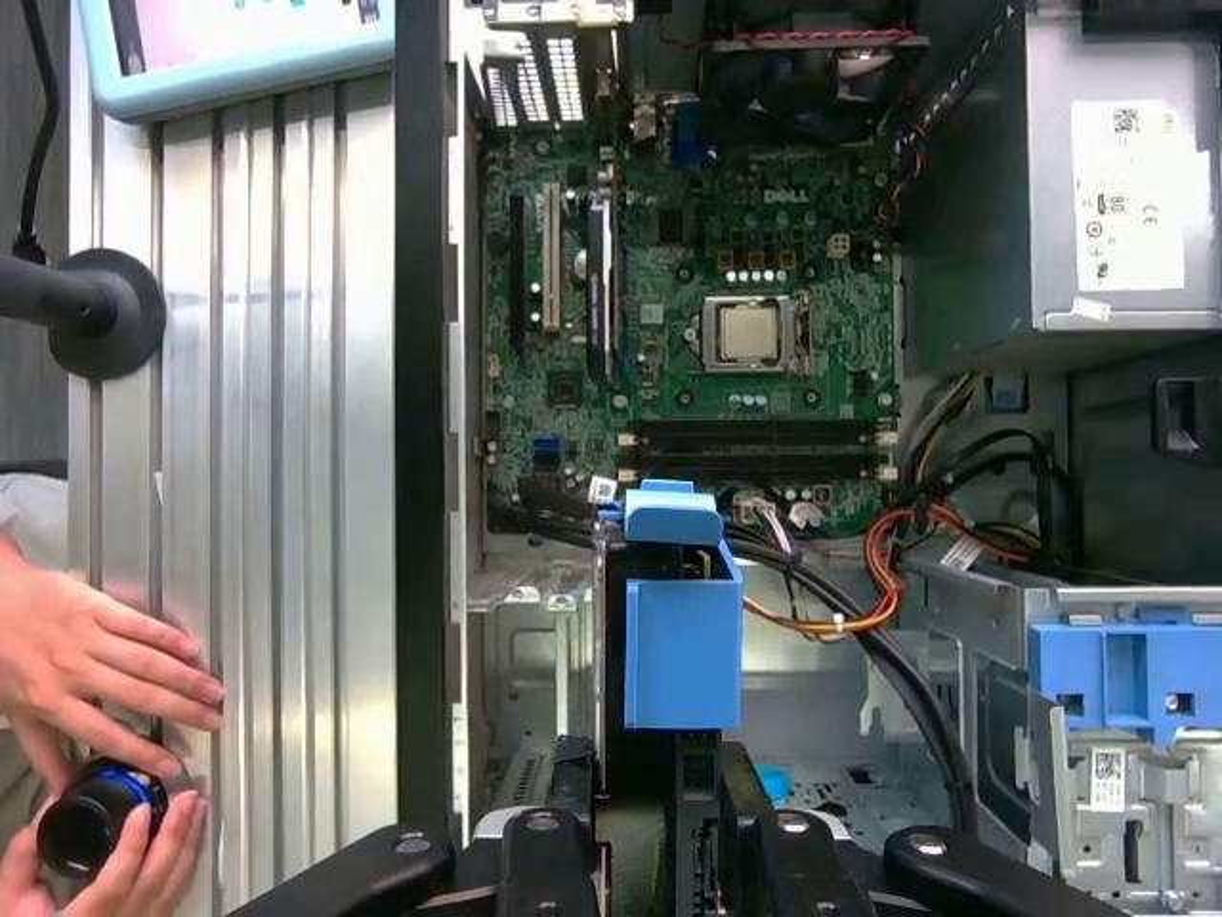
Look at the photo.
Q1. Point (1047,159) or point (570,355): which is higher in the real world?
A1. point (1047,159)

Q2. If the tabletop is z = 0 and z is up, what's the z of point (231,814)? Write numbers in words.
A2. zero millimetres

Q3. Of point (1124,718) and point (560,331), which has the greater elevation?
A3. point (1124,718)

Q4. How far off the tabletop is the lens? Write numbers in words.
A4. four hundred sixty-three millimetres

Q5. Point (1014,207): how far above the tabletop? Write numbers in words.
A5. one hundred thirty-eight millimetres

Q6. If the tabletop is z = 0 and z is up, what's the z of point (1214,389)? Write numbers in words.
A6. one hundred fifty-one millimetres

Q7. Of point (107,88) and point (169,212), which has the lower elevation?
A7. point (169,212)

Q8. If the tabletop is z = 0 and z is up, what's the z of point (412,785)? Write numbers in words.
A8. one hundred seventy-two millimetres

